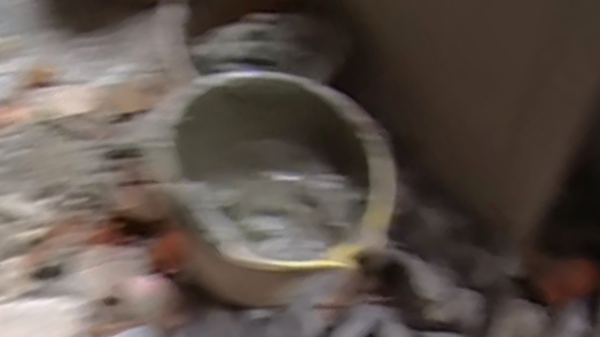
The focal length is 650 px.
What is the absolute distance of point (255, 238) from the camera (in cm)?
78.9

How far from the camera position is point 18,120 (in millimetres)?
1102

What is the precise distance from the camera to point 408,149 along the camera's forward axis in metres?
1.00

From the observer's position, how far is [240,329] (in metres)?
0.82

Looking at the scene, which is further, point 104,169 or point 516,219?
point 104,169

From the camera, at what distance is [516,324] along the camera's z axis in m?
0.80

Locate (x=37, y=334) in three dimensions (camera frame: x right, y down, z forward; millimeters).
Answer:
(-313, 198, 777)

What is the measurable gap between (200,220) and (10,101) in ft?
2.22

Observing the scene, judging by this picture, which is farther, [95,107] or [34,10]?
[34,10]

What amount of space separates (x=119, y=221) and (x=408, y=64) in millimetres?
491

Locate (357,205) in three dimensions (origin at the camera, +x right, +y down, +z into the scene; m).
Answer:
(0.069, 0.045, 0.780)

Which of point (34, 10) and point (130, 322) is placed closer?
point (130, 322)

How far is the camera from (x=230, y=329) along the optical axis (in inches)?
32.32

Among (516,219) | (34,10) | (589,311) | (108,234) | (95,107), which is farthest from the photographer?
(34,10)

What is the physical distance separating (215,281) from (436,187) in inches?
14.77

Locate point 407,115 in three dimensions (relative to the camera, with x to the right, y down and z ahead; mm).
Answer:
(164, -81, 984)

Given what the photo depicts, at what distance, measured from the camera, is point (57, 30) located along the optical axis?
4.308 feet

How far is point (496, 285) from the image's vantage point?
0.83m

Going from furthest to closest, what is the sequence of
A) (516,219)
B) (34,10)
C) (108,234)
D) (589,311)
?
1. (34,10)
2. (108,234)
3. (516,219)
4. (589,311)

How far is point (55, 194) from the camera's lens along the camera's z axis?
1004 mm

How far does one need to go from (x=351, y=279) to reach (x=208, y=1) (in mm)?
613

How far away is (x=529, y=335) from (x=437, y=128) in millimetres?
311

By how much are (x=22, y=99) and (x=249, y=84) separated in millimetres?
553
